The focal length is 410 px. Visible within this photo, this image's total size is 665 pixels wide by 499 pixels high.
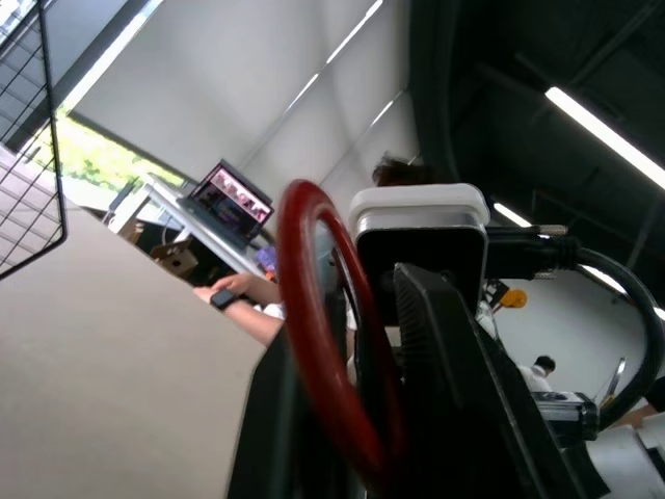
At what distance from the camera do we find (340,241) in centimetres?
8.3

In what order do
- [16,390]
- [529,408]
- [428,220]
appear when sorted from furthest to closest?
[16,390] > [428,220] > [529,408]

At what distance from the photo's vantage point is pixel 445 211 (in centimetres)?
13.6

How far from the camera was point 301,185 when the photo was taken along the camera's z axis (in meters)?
0.07

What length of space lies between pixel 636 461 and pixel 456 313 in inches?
11.06

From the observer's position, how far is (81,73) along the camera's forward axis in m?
1.08

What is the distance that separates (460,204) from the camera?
0.14 metres

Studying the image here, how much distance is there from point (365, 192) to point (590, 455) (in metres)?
0.26

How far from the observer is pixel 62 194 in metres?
0.26

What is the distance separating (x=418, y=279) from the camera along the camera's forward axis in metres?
0.08

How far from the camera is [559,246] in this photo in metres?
0.13

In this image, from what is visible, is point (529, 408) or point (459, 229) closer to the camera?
point (529, 408)

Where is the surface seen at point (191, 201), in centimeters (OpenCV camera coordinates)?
(-49.6, -16.4, 138.6)

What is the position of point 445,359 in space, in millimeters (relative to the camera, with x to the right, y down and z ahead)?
(16, 17, 62)

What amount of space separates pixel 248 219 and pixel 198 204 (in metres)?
0.18

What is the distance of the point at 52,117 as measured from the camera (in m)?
0.24

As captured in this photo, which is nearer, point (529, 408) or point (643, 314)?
point (529, 408)

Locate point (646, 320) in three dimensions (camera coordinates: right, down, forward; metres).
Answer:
(0.106, 0.025, 0.139)

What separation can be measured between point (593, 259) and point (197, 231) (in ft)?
3.99

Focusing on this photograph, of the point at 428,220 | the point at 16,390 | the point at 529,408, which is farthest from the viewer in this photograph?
the point at 16,390

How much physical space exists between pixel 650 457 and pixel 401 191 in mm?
258

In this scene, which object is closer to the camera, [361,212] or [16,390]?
[361,212]

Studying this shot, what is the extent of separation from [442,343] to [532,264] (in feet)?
0.29
